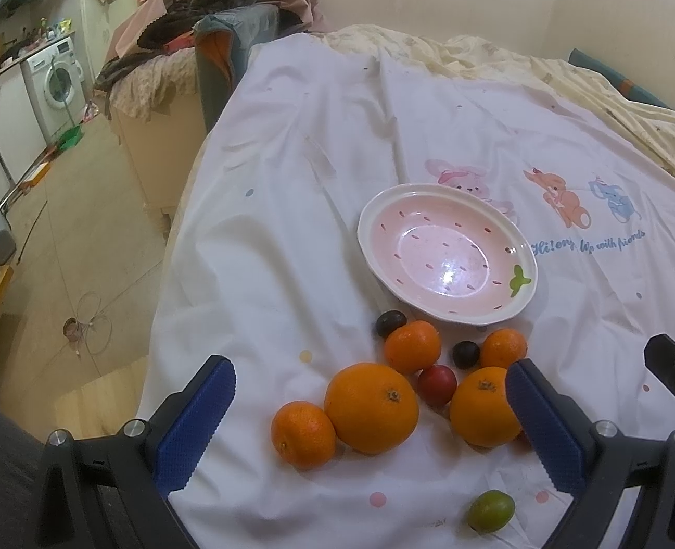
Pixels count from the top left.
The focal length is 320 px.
Between the small mandarin at column 302, row 434 and pixel column 636, row 366, the greater distance from the camera belongs to pixel column 636, row 366.
A string stretched from the small green round fruit at column 490, row 510 to the largest orange at column 371, row 406 would measure eleven centimetres.
In camera coordinates, the small red plum-like fruit at column 437, row 383 has a depth of twenty-two centimetres.
The largest orange at column 371, row 406 is at a depth of eighteen centimetres.
Pixel column 195, row 228 appears at a camera distance of thirty-two centimetres.
